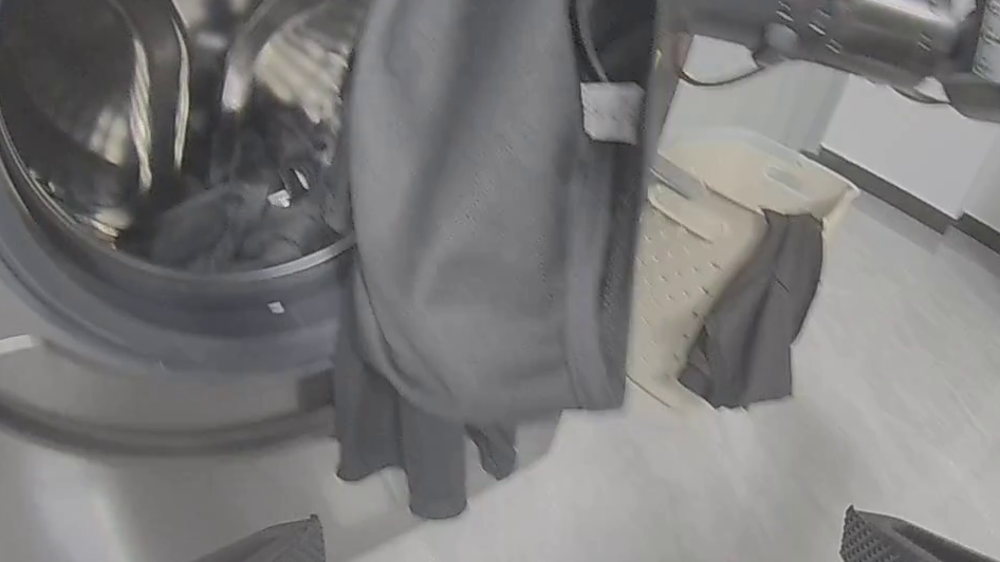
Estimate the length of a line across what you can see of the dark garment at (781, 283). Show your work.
Actual span ≈ 27.0 cm
Opposite edges: (724, 406), (813, 217)
Span in pixels = √((813 − 724)² + (406 − 217)²) = 209 px
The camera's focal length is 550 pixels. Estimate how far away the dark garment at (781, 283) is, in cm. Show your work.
Distance from the camera = focal length × actual span / span in pixels = 550 × 27.0 / 209 = 71.1 cm
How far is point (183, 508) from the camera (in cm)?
30.4
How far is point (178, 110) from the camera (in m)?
0.429
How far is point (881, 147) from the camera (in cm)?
229.0
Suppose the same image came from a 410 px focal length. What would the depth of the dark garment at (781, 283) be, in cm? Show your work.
Distance from the camera = focal length × actual span / span in pixels = 410 × 27.0 / 209 = 53.0 cm
